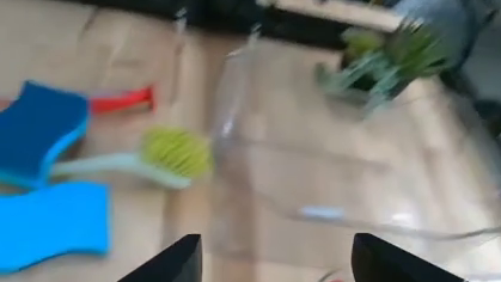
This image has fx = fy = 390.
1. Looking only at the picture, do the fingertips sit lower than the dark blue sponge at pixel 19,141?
Yes.
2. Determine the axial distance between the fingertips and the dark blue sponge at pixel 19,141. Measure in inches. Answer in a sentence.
The forward distance from the fingertips along the gripper's axis to the dark blue sponge at pixel 19,141 is 8.8 in.
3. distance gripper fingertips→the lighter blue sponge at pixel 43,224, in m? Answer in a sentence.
The gap from the gripper tips to the lighter blue sponge at pixel 43,224 is around 0.262 m.
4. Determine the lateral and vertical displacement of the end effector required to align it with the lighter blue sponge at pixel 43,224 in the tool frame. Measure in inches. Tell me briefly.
You'd move 6.8 in to the left and 3.3 in down.
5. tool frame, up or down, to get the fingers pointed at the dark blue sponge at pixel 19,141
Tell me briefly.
The gripper should go down.
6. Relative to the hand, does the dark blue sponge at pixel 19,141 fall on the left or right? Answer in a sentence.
The lateral correction needed for the dark blue sponge at pixel 19,141 is to the left.
